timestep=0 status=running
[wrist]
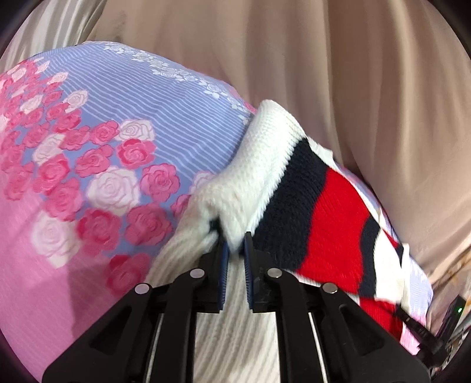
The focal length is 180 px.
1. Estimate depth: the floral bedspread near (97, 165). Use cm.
10.2 cm or so.
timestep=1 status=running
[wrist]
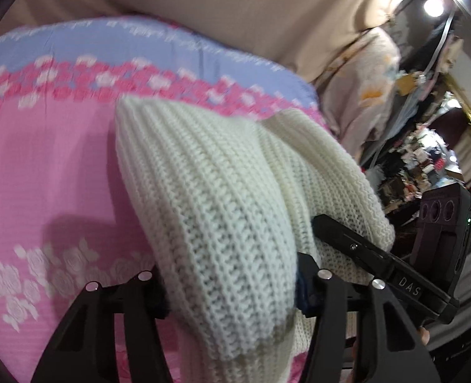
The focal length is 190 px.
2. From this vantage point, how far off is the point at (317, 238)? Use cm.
Roughly 13.6 cm.
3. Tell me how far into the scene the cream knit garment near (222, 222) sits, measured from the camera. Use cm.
Looks like 7.6 cm.
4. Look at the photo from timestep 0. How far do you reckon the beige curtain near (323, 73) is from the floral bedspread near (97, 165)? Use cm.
roughly 35.1 cm
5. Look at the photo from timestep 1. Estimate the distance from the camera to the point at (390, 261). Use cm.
8.6 cm.
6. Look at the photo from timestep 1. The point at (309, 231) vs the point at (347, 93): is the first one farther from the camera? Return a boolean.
false
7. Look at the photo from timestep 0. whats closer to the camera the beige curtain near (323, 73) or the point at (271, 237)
The point at (271, 237) is nearer.
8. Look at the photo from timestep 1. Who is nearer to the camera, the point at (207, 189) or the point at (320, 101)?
It's the point at (207, 189).
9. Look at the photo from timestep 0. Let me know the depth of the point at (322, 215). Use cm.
It's about 16.8 cm away.
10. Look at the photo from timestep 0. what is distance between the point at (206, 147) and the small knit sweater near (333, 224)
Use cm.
15.1 cm or so.
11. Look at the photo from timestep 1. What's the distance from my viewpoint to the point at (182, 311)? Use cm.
7.0 cm or so.
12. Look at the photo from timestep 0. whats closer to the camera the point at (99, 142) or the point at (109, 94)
Looks like the point at (99, 142).
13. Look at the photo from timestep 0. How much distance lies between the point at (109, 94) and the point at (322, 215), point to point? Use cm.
It comes to 25.8 cm.
